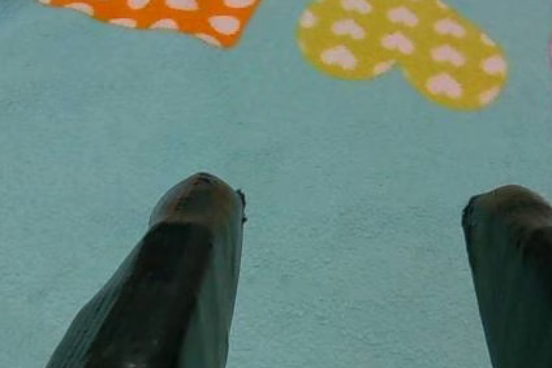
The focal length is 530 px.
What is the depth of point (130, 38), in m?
0.299
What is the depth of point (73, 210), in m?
0.227
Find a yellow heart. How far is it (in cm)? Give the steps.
Pixel: (404, 34)
Edges: (306, 8), (506, 61)
Size in pixels = sqrt((506 - 306)**2 + (61 - 8)**2) = 207 px
True size ~ 13.0 cm
Distance from the camera = focal length * true size / size in pixels = 530 * 13.0 / 207 = 33.3 cm
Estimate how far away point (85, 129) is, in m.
0.255
